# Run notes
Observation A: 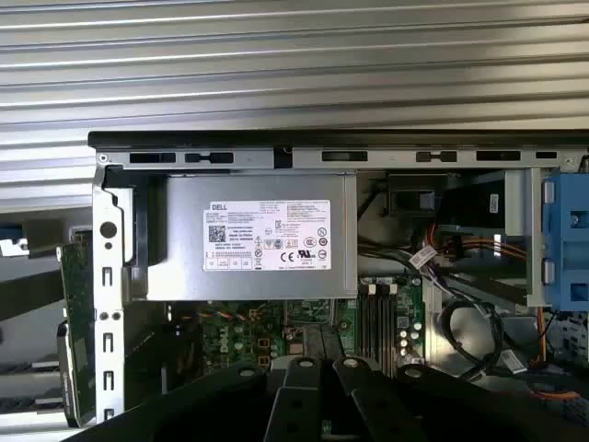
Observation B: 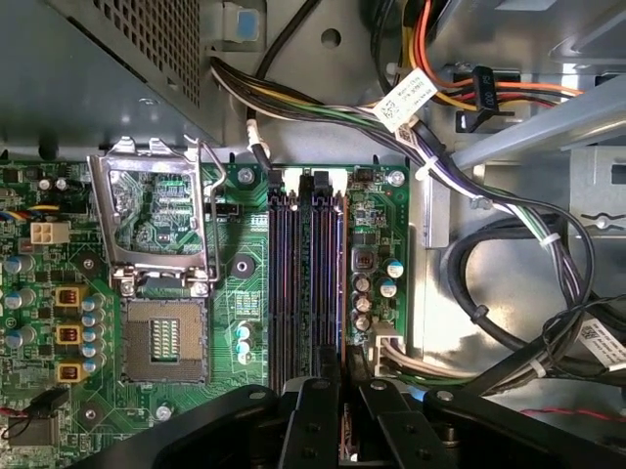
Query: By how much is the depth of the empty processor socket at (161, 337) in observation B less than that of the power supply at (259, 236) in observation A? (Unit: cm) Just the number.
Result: 3.4
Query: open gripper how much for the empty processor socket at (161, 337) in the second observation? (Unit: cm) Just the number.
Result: 4.0
